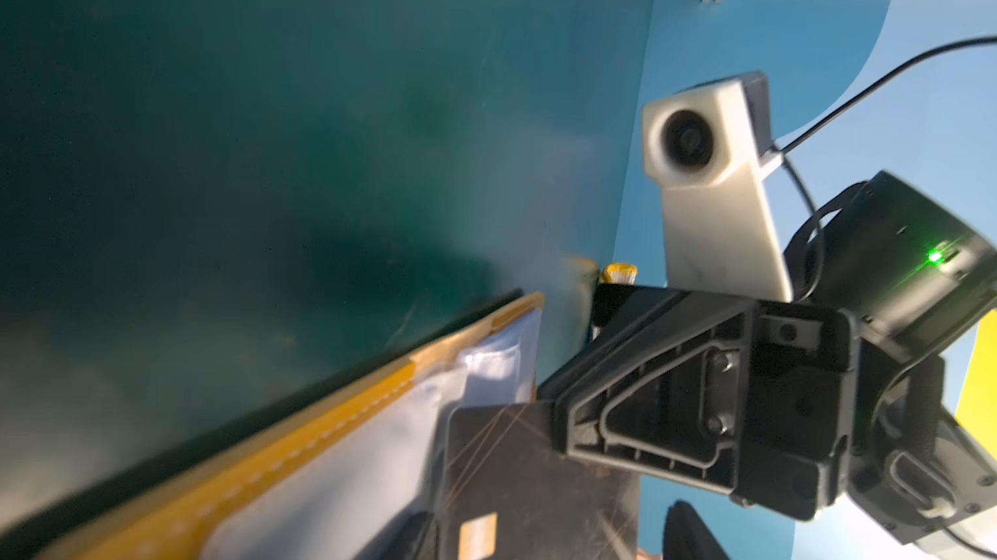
> Which way do you shift the gripper sideways to narrow the gap between it and the card holder at (281,454)?
(A) left
(B) right
A
> Seen from the wrist camera, is moving the VIP credit card at (524,520) toward the card holder at (281,454) a move to the right or to the left?
(A) left
(B) right
A
> If the VIP credit card at (524,520) were pushed to the card holder at (281,454), would it move closer to the viewer or farther from the viewer?
(A) farther
(B) closer
B
> which way vertically in the image should the gripper go to back away from the card holder at (281,454), down or up?
(A) up
(B) down
B
